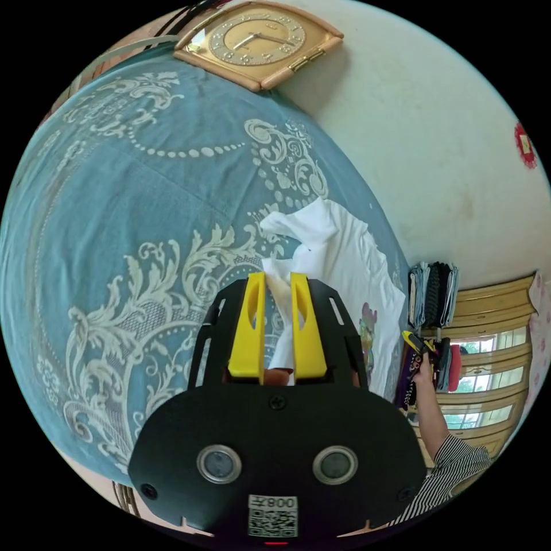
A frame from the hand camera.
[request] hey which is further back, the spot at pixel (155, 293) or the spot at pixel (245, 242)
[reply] The farther one is the spot at pixel (245, 242).
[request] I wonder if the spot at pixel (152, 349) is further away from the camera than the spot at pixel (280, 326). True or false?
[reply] false
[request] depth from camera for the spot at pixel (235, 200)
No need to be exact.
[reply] The spot at pixel (235, 200) sits about 0.19 meters away.
